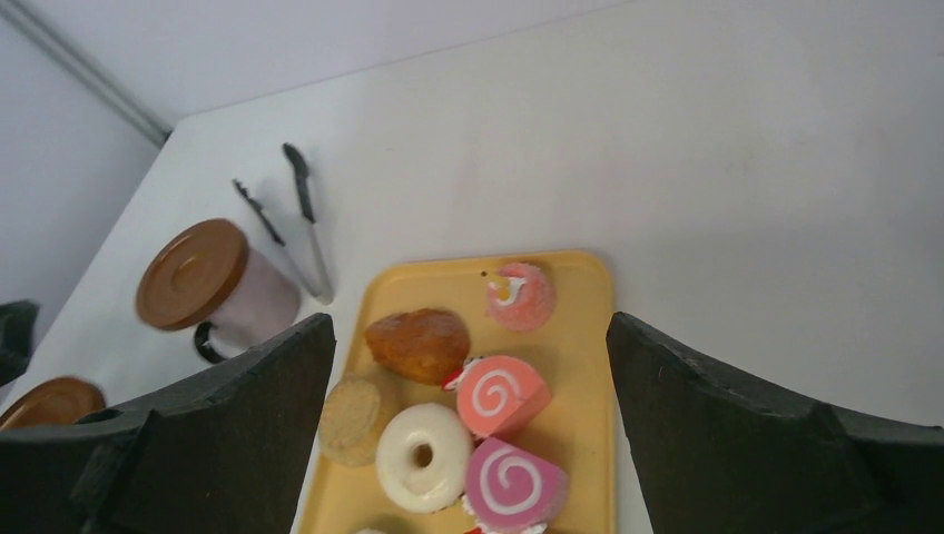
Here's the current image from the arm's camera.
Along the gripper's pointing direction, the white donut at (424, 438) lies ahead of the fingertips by 32 mm.
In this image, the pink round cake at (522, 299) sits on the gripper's right.
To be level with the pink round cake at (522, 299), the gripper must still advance 126 mm.
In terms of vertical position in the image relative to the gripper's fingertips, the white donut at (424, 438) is further down.
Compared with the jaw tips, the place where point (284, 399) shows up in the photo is lower.
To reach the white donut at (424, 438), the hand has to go left.
